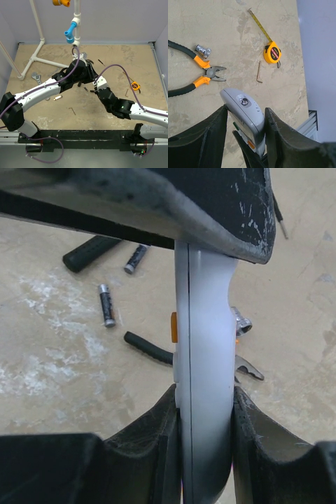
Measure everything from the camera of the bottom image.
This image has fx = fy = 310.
i need the depth for the spot at pixel <275, 256>
[inches]
14.5 inches
For the log: distance between the spot at pixel <218, 381> and the slim white-and-grey remote control near <208, 343>? [inches]
0.6 inches
Distance of the spot at pixel <305, 414> from the lens? [inches]
12.1 inches
